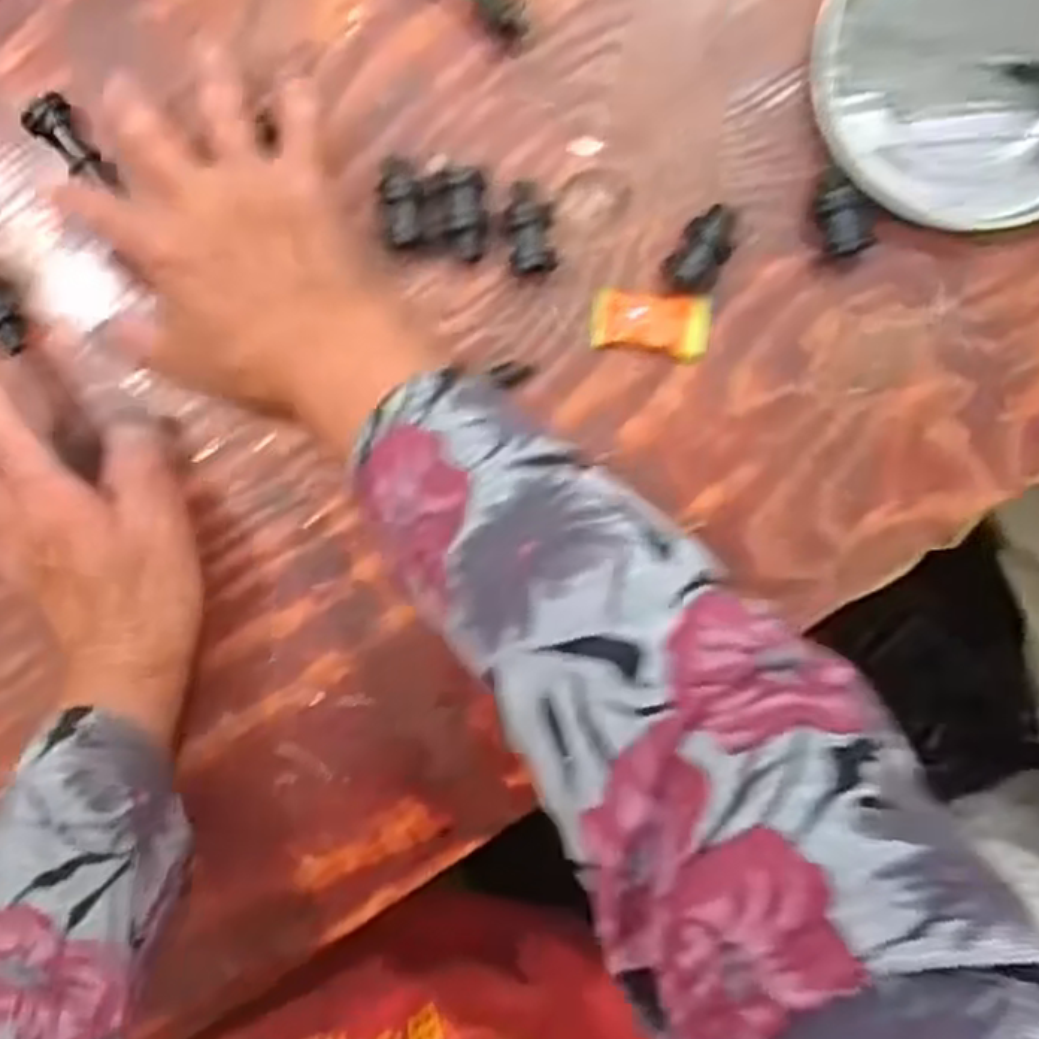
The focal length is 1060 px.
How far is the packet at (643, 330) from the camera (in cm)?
46.3
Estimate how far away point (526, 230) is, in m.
0.447
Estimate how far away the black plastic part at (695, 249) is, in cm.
45.2
